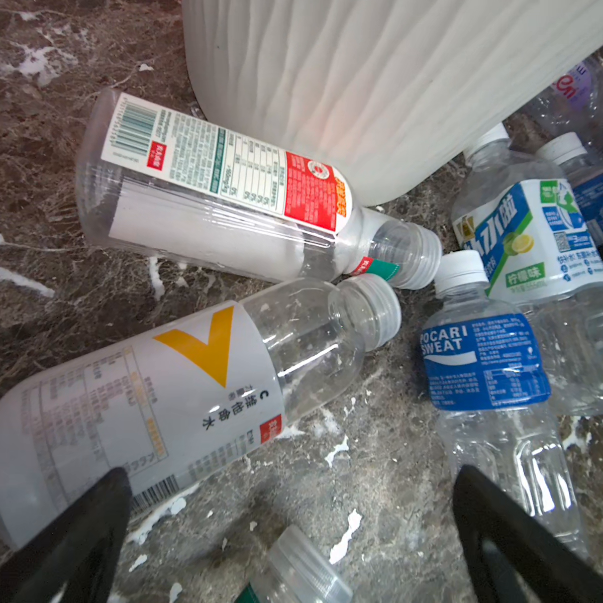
In the image, the sideways direction toward the white-labelled bottle at (170, 403) for the gripper is left.
Distance to the camera of the blue-labelled bottle at (478, 342), compared with the white-labelled bottle at (170, 403): farther.
Left/right direction to push the blue-labelled bottle at (478, 342) to the white-labelled bottle at (170, 403): left.
